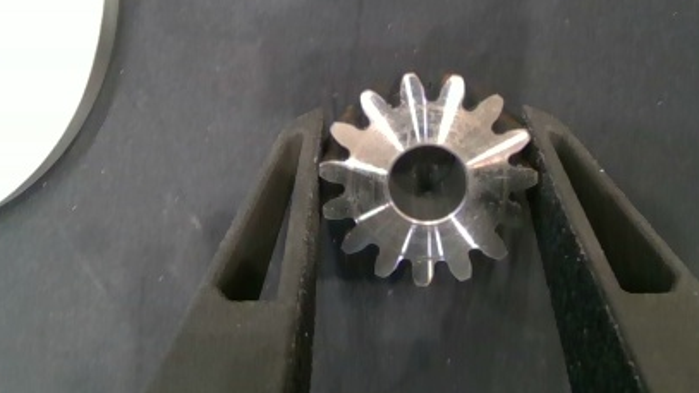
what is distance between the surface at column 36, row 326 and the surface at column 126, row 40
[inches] 3 in.
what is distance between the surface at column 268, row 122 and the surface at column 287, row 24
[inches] 1 in.
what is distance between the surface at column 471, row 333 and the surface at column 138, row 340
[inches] 3 in.
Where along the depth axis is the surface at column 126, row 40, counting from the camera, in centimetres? 13 cm.
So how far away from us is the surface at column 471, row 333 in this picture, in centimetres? 14 cm.
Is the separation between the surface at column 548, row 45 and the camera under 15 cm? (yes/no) Yes.
